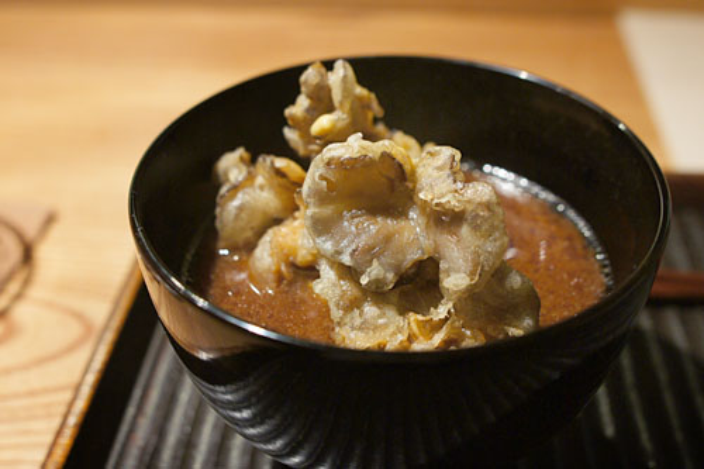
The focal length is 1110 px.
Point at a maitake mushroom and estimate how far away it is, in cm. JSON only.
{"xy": [376, 227], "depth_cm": 25.0}
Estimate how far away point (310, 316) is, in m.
0.28
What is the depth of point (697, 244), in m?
0.37
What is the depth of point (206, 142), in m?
0.31
